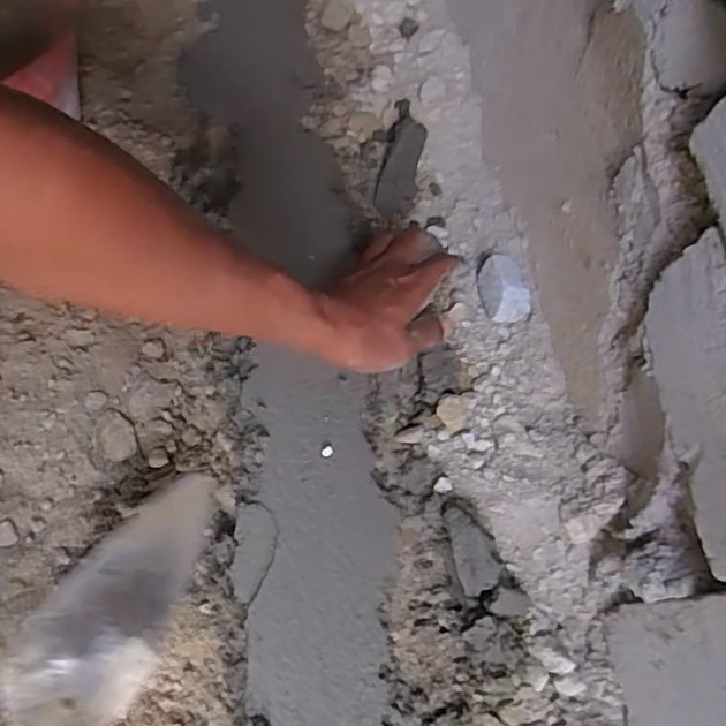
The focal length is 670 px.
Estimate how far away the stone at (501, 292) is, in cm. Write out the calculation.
Edge pixels: (503, 254), (503, 323)
True size ≈ 5.5 cm
Apparent size = 323 − 254 = 69 px
Distance = focal length × true size / apparent size = 670 × 5.5 / 69 = 53.4 cm
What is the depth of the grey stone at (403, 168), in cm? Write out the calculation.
Edge pixels: (414, 119), (386, 220)
True size ≈ 9.6 cm
Apparent size = √((414 − 386)² + (220 − 119)²) = 105 px
Distance = focal length × true size / apparent size = 670 × 9.6 / 105 = 61.3 cm
